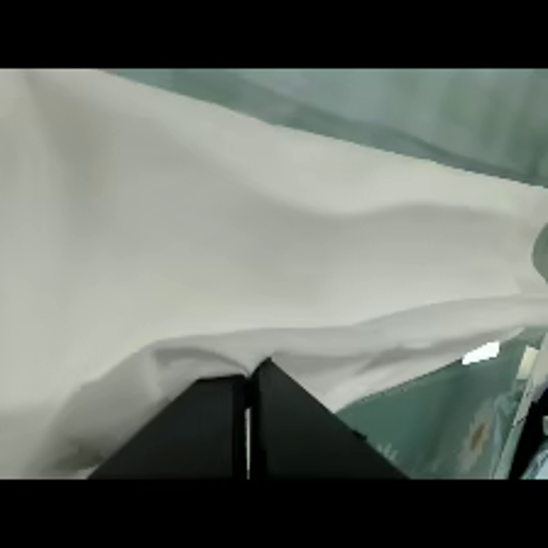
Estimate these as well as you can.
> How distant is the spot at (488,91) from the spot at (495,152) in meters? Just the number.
0.06
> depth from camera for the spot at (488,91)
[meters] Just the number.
0.43
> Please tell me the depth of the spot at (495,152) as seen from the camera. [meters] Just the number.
0.48
